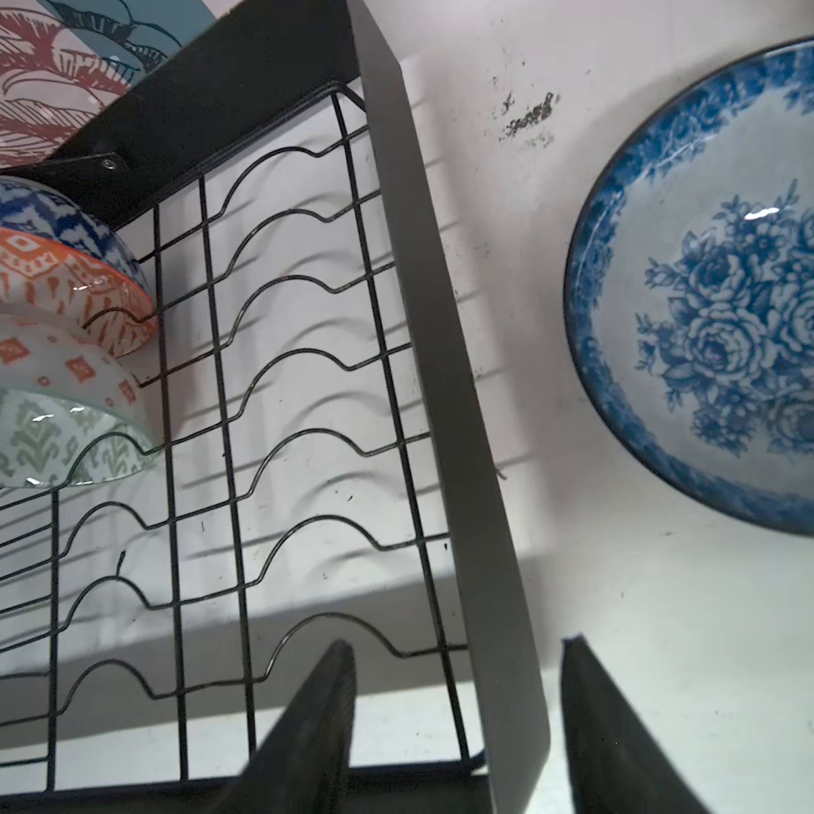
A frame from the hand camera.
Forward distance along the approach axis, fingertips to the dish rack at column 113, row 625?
0.106 m
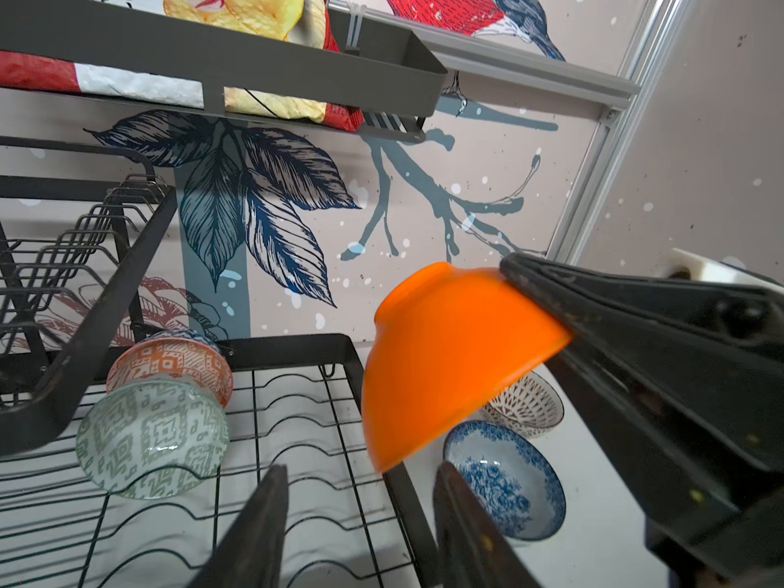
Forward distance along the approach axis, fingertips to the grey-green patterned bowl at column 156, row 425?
0.182 m
